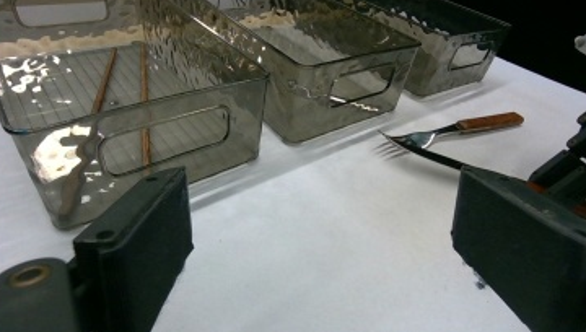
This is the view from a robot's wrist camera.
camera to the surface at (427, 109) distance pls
0.40m.
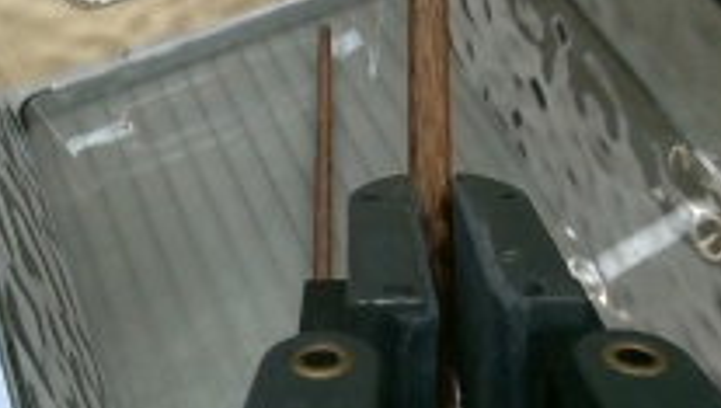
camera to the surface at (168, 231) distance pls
0.24m.
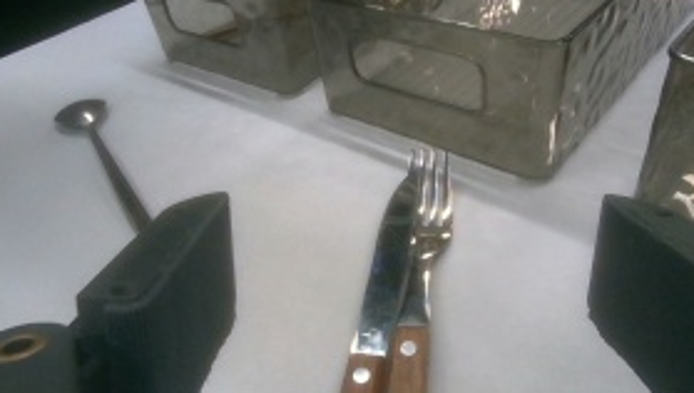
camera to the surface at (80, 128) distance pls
0.38m.
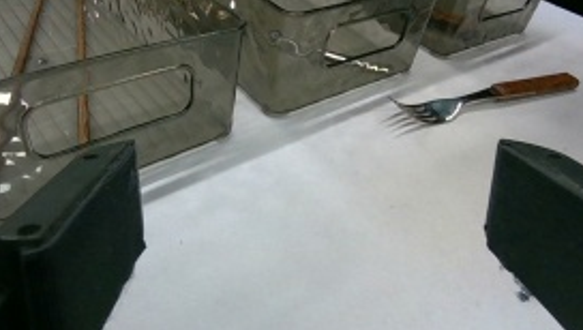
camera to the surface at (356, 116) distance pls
0.33m.
